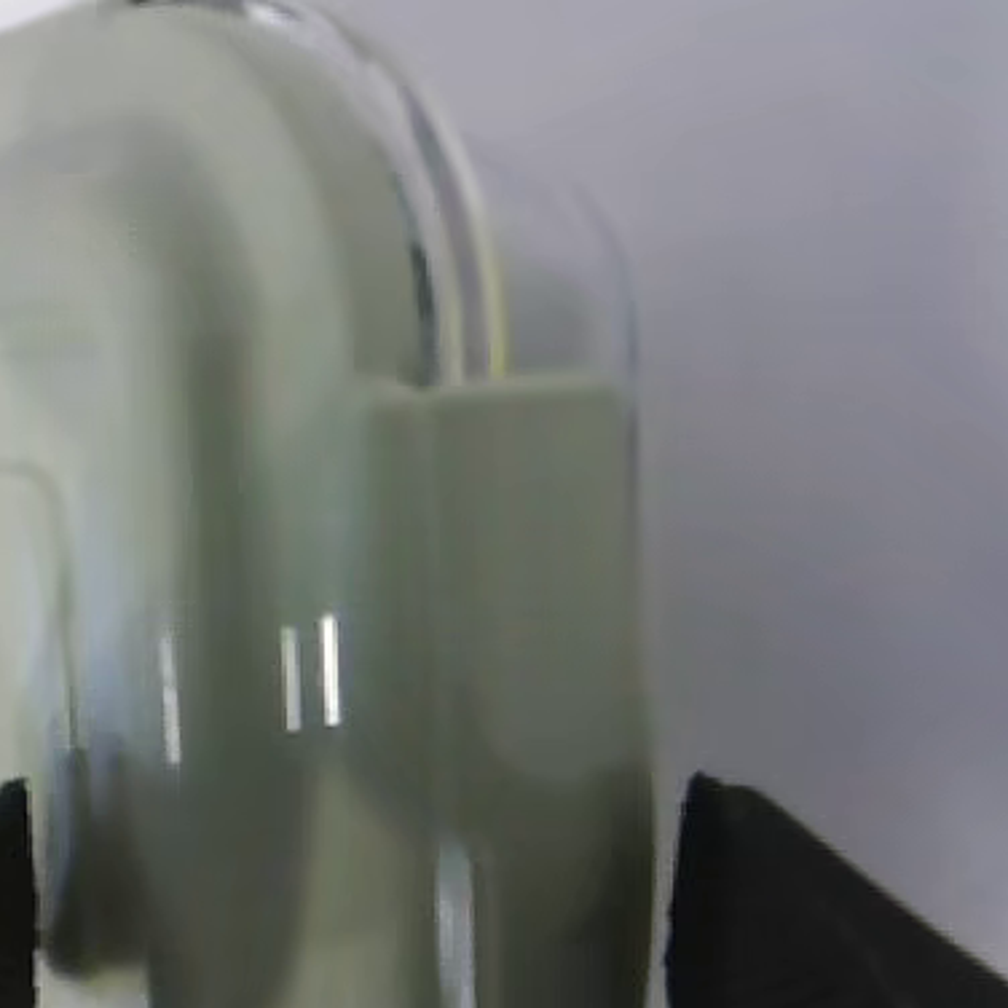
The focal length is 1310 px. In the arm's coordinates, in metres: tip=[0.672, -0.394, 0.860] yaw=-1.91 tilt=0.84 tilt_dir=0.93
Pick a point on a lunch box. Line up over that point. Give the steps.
Lunch box: at (223, 647)
Going straight down, the gripper lands at: (347, 871)
Error right in the image ≈ 0.003 m
Error up in the image ≈ 0.025 m
Image right, in the arm's axes = (cos(yaw), sin(yaw)) = (cos(-1.91), sin(-1.91)) = (-0.333, -0.943)
Image up, in the arm's axes = (-sin(yaw), cos(yaw)) = (0.943, -0.333)
Move = error right × image right + error up × image up = 0.003 × (-0.333, -0.943) + 0.025 × (0.943, -0.333) = (0.023, -0.011) m
Target = tip + move = (0.672, -0.394) + (0.023, -0.011) = (0.695, -0.405) m
Distance to move = √(0.023² + (-0.011)²) = 0.025 m
Lined up already (within 0.02 m)? 0.025 ≥ 0.02, so no
